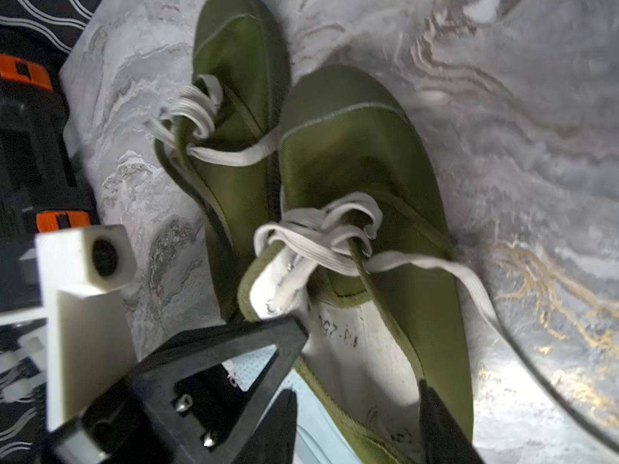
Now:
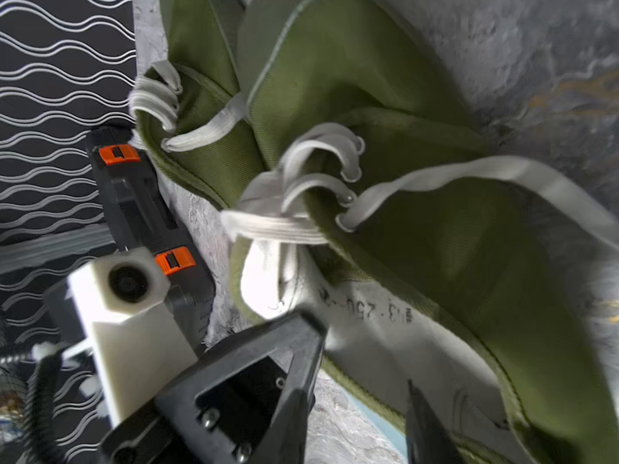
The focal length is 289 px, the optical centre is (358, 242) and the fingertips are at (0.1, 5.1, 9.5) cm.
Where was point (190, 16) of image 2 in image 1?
[241, 43]
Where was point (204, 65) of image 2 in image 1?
[244, 94]
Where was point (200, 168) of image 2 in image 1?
[212, 178]
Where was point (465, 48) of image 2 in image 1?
[453, 195]
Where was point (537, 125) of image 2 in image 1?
[481, 259]
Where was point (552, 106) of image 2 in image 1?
[491, 253]
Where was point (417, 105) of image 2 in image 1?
[422, 209]
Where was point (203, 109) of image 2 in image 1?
[231, 130]
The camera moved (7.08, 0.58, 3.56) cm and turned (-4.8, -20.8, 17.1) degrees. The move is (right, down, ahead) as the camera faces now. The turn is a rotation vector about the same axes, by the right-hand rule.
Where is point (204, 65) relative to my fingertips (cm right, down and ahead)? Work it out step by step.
In image 1: (244, 94)
Lens distortion: small
With the camera's turn undone = (244, 94) rotated by (4.8, 20.8, -17.1) degrees = (312, 102)
Disparity in x = 312 − 204 = 108 px
Pixels from centre = 312 − 358 = -46 px
Depth = (focal length × move right − pixels from centre × move ahead) / disparity = (289 × 7.08 − (-46) × 3.56) / 108 = (2046.12 − (-163.76)) / 108 = 2209.88 / 108 = 20.5 cm
Right of the camera ≈ -10.9 cm
Down from the camera ≈ -11.7 cm
From the fingertips = (right, down, depth) − fingertips = (-10.9, -11.7, 20.5) − (0.1, 5.1, 9.5) = (-11.0, -16.8, 11.0) cm
Would closing now pinch that exact spot? no
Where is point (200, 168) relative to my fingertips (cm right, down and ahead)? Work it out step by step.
In image 1: (212, 178)
Lens distortion: small
With the camera's turn undone = (212, 178) rotated by (4.8, 20.8, -17.1) degrees = (311, 188)
Disparity in x = 311 − 200 = 111 px
Pixels from centre = 311 − 358 = -47 px
Depth = (focal length × move right − pixels from centre × move ahead) / disparity = (289 × 7.08 − (-47) × 3.56) / 111 = (2046.12 − (-167.32)) / 111 = 2213.44 / 111 = 19.9 cm
Right of the camera ≈ -10.8 cm
Down from the camera ≈ -4.8 cm
From the fingertips = (right, down, depth) − fingertips = (-10.8, -4.8, 19.9) − (0.1, 5.1, 9.5) = (-10.9, -9.9, 10.4) cm
Would closing now pinch that exact spot? no
